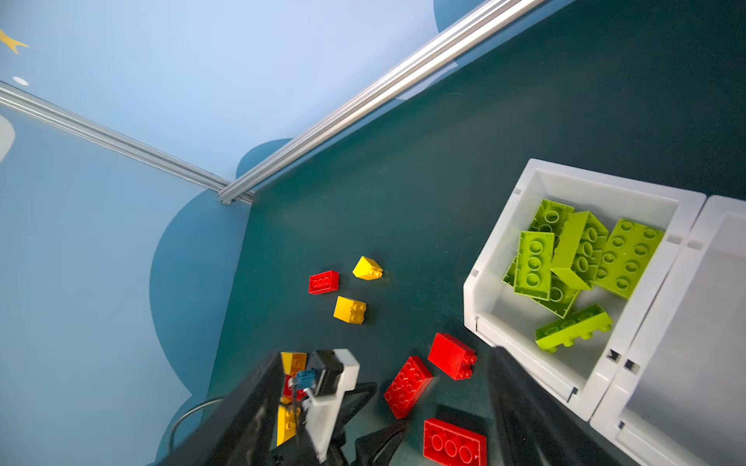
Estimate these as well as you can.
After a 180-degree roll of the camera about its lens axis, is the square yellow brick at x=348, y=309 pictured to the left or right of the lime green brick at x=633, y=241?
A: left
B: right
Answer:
B
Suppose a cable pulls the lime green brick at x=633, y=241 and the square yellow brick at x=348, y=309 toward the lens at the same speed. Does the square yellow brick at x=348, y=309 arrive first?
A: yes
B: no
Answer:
B
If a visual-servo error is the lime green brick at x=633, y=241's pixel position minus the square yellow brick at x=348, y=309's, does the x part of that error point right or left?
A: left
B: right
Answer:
B
